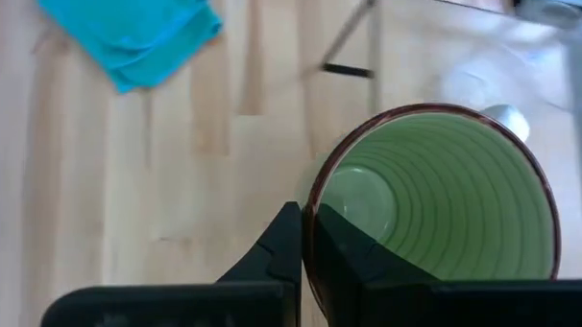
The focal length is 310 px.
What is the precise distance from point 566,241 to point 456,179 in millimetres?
226

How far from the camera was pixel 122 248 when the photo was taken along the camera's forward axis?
12.78 inches

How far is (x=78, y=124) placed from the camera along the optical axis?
33.6 centimetres

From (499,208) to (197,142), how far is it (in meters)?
0.310

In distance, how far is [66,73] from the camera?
1.124 feet

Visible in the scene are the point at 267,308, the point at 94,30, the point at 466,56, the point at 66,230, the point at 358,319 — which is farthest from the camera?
the point at 94,30

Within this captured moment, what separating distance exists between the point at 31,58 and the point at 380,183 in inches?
15.70

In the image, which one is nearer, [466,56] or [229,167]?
[466,56]

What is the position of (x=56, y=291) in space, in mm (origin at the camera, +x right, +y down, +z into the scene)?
(-236, 128, 305)

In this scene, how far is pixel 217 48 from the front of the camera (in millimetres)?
388

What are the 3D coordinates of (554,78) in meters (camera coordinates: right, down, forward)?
(0.250, -0.081, 0.300)

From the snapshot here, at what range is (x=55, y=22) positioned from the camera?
13.76 inches

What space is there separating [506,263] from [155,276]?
1.047 ft

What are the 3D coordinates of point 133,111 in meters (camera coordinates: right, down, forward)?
(-0.179, -0.059, 0.352)

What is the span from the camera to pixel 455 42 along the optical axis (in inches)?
11.07

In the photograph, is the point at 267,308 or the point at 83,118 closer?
the point at 267,308

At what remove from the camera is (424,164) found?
13.7cm

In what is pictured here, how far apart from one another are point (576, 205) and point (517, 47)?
153 mm

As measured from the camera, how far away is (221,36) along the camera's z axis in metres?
0.392

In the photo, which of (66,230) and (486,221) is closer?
(486,221)

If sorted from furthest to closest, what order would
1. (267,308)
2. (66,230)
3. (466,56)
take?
(66,230), (466,56), (267,308)

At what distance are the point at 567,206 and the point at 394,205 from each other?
0.222 meters

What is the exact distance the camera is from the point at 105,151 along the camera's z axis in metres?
0.338
